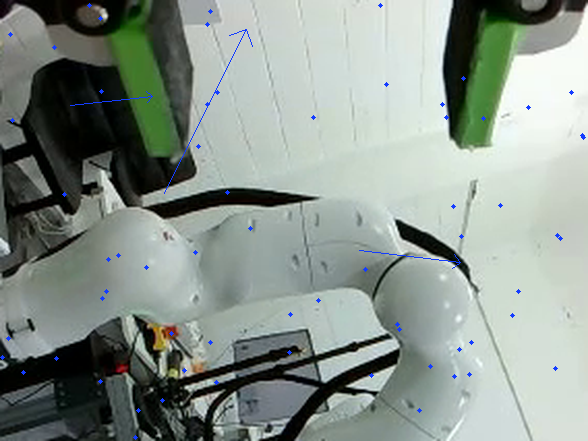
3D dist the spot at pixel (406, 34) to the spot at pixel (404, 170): 1.07 m.
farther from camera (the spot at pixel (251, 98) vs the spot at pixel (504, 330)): The spot at pixel (504, 330).
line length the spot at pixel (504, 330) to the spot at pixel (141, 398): 3.40 m.
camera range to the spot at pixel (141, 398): 1.99 m.
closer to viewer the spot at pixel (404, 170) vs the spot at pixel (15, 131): The spot at pixel (15, 131).
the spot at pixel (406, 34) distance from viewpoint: 3.38 m.
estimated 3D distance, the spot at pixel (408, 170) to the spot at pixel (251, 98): 1.16 m.
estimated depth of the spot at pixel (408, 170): 4.28 m.
